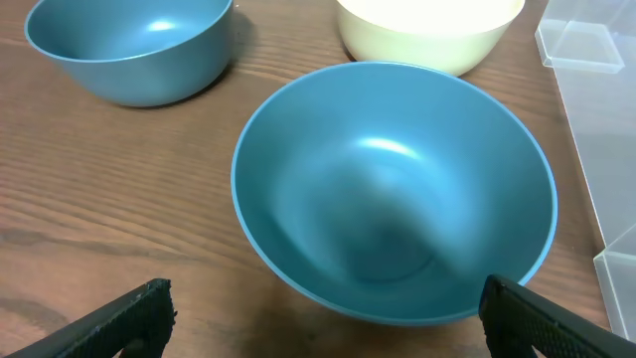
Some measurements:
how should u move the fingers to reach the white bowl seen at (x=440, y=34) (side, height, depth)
The fingertips need to go 0.090 m to the right, 0.064 m up and 0.190 m forward.
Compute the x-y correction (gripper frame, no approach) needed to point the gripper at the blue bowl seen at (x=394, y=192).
To line the gripper up with the blue bowl seen at (x=394, y=192) in its own frame, it should move 0.053 m to the right and 0.037 m down.
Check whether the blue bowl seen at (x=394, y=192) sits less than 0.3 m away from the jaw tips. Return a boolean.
true
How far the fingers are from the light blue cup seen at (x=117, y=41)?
It's 0.362 m.
